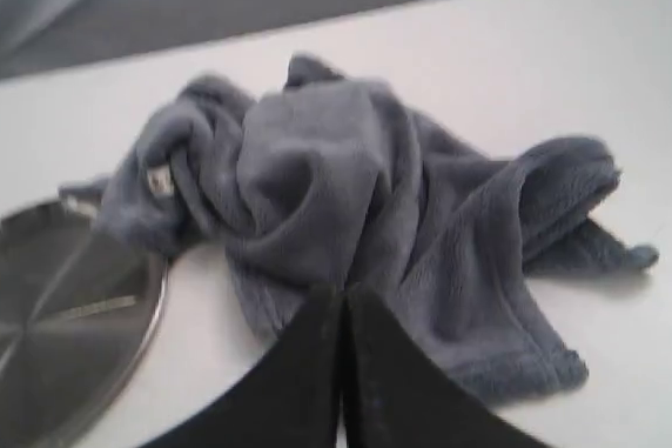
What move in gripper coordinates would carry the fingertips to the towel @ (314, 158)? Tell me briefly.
Shift 0.013 m left, 0.034 m down and 0.254 m forward.
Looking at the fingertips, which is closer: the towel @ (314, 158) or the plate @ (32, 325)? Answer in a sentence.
The hand is nearer to either the towel @ (314, 158) or the plate @ (32, 325), and that one is the towel.
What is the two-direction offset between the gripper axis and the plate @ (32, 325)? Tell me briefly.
Move the gripper 0.239 m left and 0.185 m down.
